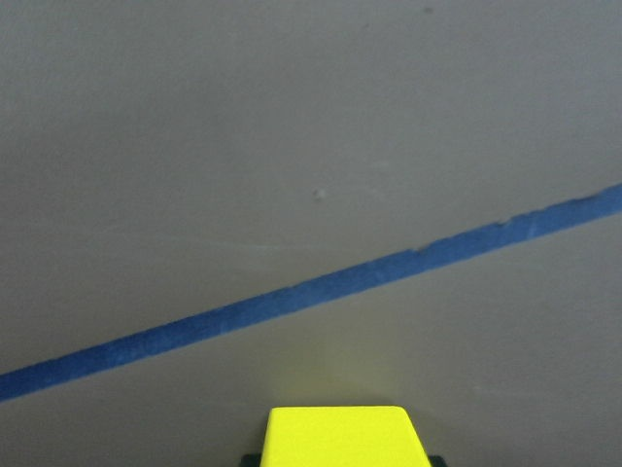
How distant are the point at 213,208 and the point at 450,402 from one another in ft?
0.373

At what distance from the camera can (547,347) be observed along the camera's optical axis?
16.9 centimetres

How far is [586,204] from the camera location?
0.163m

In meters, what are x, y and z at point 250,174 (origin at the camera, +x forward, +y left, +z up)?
(0.159, 0.021, 0.022)

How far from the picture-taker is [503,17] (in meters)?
0.155

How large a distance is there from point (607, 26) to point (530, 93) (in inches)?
1.39

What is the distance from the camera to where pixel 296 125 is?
0.516 feet

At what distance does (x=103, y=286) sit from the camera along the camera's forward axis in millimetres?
162

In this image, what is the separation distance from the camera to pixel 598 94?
0.521 ft

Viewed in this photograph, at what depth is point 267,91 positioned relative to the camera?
15.6 cm

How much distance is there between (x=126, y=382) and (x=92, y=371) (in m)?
0.013

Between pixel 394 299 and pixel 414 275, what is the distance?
0.44 inches

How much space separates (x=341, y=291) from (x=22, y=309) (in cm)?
11.5

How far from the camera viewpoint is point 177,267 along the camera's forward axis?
6.37 inches

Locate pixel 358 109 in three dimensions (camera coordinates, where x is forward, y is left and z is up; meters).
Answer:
(0.157, -0.016, 0.044)

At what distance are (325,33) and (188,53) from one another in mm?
47

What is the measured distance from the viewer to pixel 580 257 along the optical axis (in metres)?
0.165

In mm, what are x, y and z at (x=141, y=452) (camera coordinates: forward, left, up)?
(169, 64, -81)
